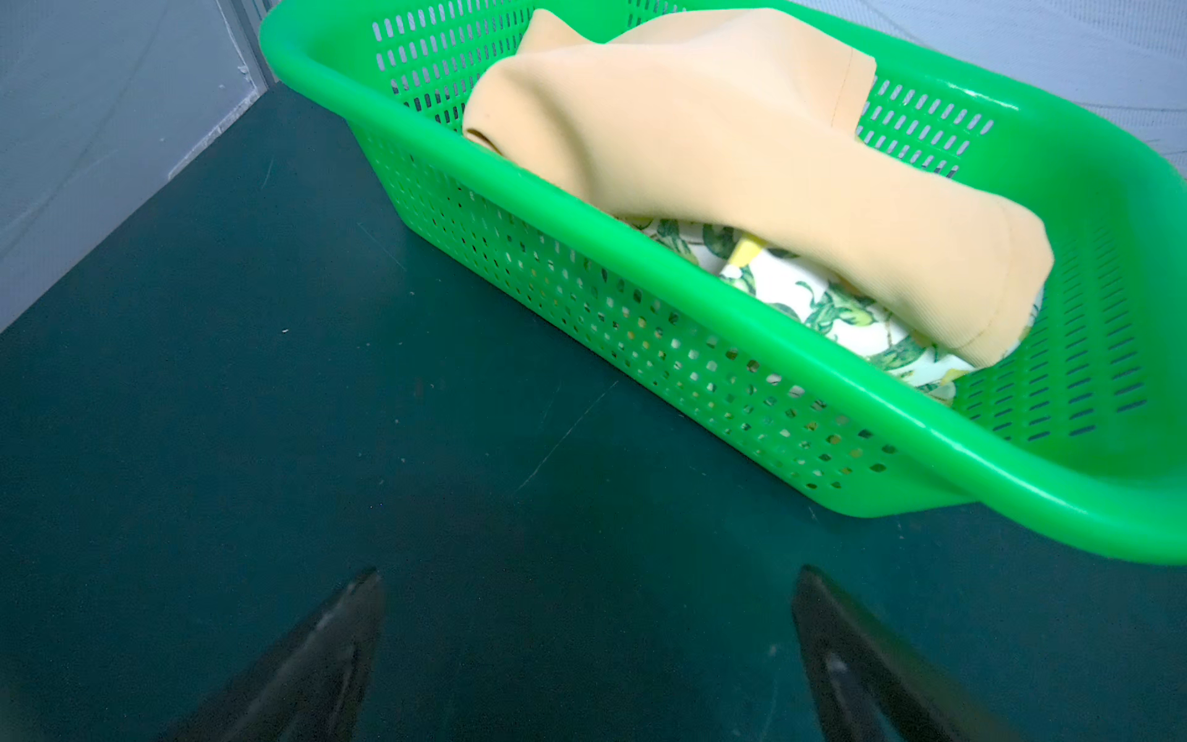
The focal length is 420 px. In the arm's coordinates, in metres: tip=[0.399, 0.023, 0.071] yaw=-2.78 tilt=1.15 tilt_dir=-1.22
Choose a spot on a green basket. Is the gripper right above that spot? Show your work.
Green basket: at (1057, 441)
Where the gripper would land: (576, 640)
Error right in the image ≈ 0.146 m
Error up in the image ≈ 0.042 m
Image right, in the arm's axes = (cos(yaw), sin(yaw)) = (cos(-2.78), sin(-2.78)) = (-0.935, -0.354)
Image up, in the arm's axes = (-sin(yaw), cos(yaw)) = (0.354, -0.935)
Move = error right × image right + error up × image up = 0.146 × (-0.935, -0.354) + 0.042 × (0.354, -0.935) = (-0.122, -0.091) m
Target = tip + move = (0.399, 0.023) + (-0.122, -0.091) = (0.277, -0.068) m
Distance to move = √((-0.122)² + (-0.091)²) = 0.152 m
Lined up (within 0.02 m)? 0.152 ≥ 0.02, so no
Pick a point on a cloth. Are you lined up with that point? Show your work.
Cloth: at (694, 119)
Where the gripper would land: (576, 640)
Error right in the image ≈ 0.037 m
Error up in the image ≈ 0.136 m
Image right, in the arm's axes = (cos(yaw), sin(yaw)) = (cos(-2.78), sin(-2.78)) = (-0.935, -0.354)
Image up, in the arm's axes = (-sin(yaw), cos(yaw)) = (0.354, -0.935)
Move = error right × image right + error up × image up = 0.037 × (-0.935, -0.354) + 0.136 × (0.354, -0.935) = (0.014, -0.140) m
Target = tip + move = (0.399, 0.023) + (0.014, -0.140) = (0.413, -0.117) m
Distance to move = √(0.014² + (-0.140)²) = 0.141 m
Lined up (within 0.02 m)? 0.141 ≥ 0.02, so no
